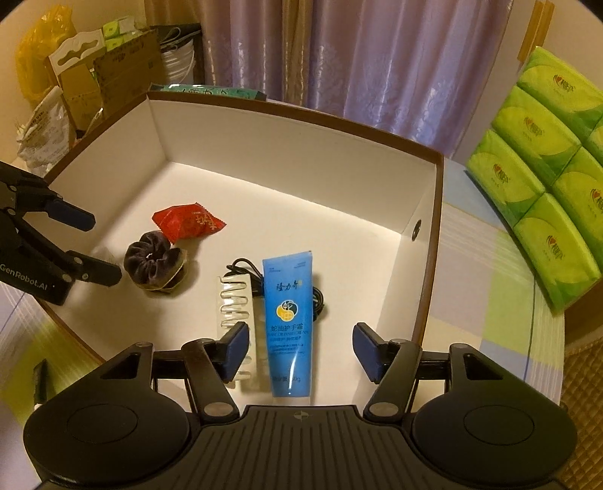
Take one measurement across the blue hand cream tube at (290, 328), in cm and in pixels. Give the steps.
Actual span ≈ 3.6 cm
Opposite edges: (266, 328), (312, 328)
Span in the image = 312 − 266 = 46 px
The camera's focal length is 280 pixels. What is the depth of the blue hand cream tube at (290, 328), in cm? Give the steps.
Distance from the camera = focal length × actual span ÷ span in the image = 280 × 3.6 ÷ 46 = 21.9 cm
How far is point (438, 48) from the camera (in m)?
0.780
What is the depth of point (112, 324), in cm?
23.3
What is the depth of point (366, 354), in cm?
10.9
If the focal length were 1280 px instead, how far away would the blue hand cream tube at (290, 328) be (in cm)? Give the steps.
Distance from the camera = focal length × actual span ÷ span in the image = 1280 × 3.6 ÷ 46 = 100.2 cm
